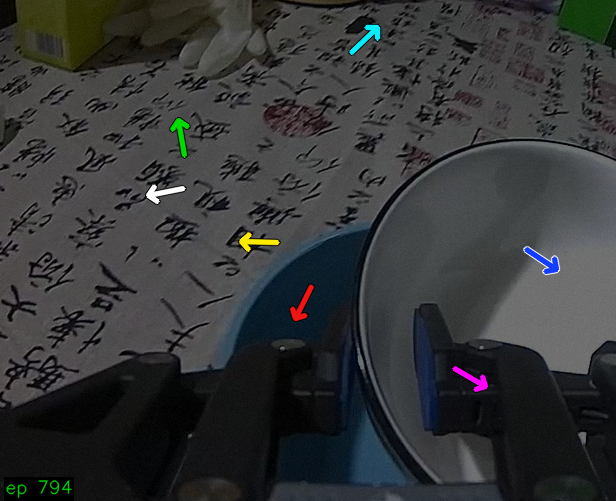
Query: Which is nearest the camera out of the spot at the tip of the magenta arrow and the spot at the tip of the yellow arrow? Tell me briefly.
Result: That would be the spot at the tip of the magenta arrow.
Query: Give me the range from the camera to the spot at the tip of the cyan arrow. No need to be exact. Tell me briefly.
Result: About 52 centimetres.
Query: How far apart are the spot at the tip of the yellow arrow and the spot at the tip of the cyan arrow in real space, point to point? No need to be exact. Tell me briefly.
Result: roughly 30 centimetres
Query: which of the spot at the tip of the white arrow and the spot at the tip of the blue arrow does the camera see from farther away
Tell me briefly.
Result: The spot at the tip of the white arrow is deeper.
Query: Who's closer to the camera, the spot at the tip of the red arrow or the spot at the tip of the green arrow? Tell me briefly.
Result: Pretty sure it's the spot at the tip of the red arrow.
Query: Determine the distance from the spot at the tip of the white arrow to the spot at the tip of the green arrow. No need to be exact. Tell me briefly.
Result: It's about 8 centimetres.
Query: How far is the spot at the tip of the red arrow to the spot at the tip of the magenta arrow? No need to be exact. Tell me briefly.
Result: approx 11 centimetres
